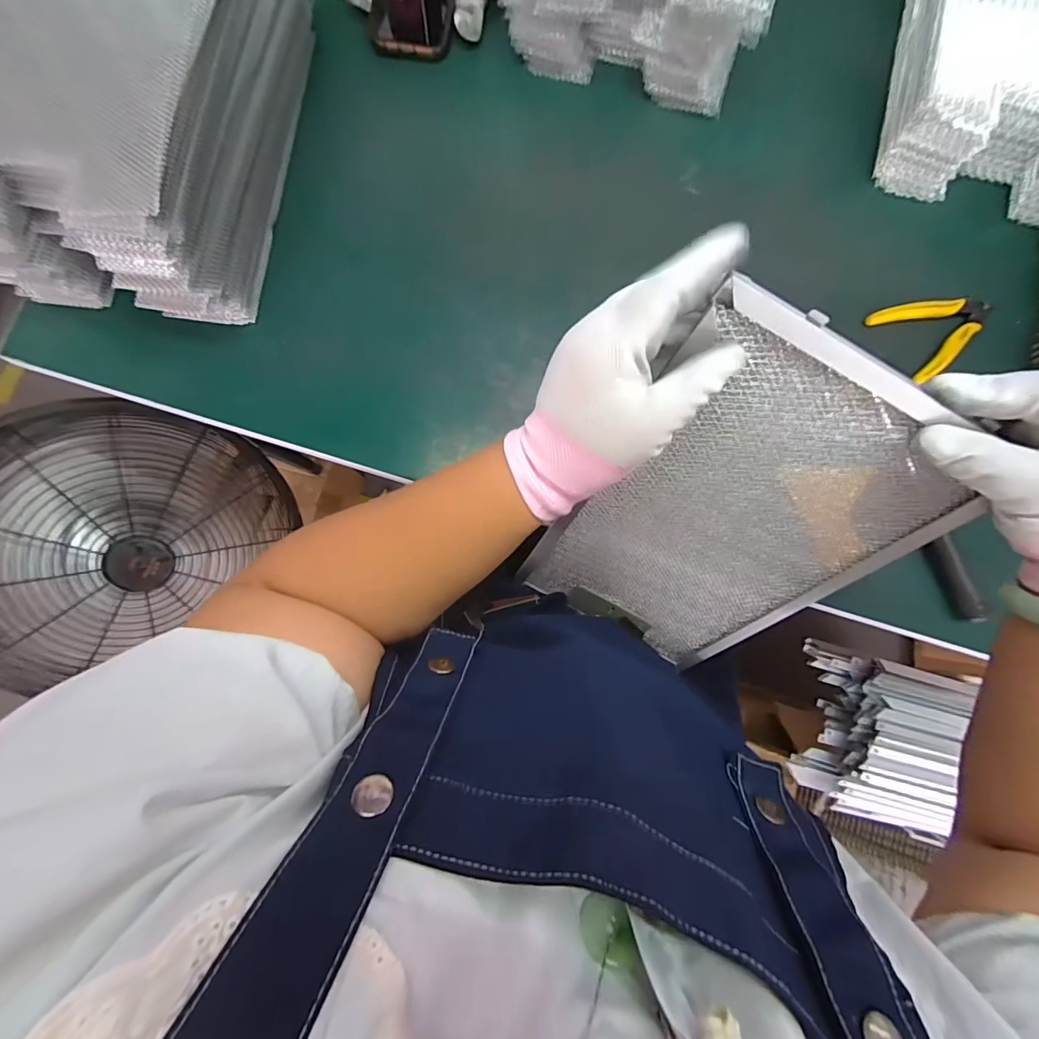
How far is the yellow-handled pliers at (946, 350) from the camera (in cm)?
42.7
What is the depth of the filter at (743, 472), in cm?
35.5
